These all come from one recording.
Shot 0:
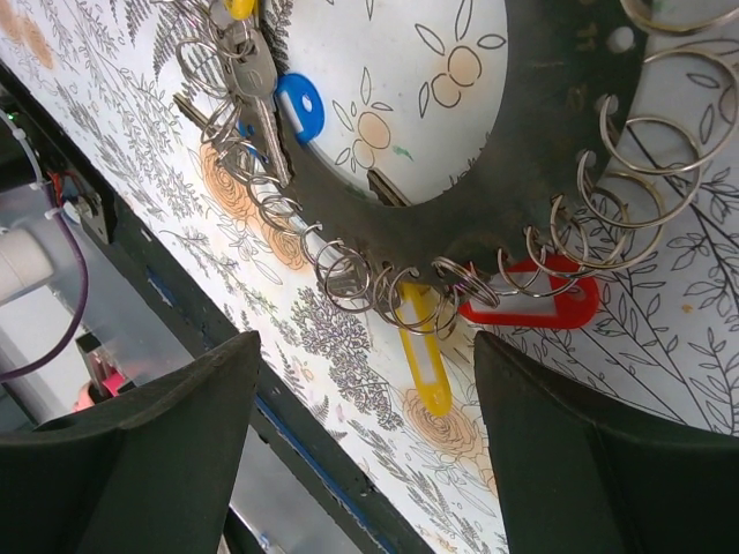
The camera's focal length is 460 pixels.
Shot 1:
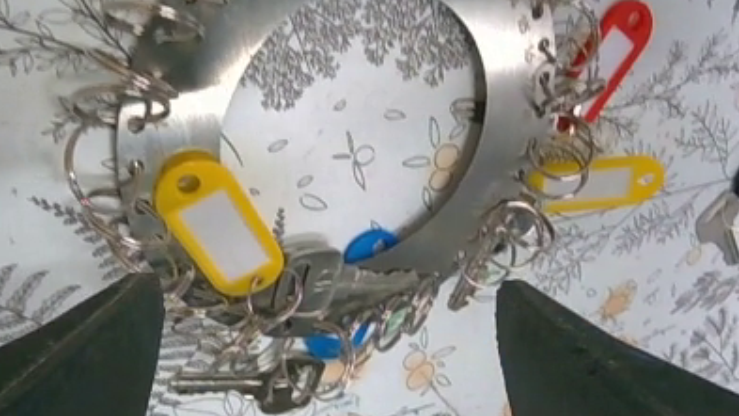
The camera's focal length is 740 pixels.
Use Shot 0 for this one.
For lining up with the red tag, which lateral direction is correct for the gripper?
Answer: right
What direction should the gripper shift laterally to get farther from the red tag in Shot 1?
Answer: left
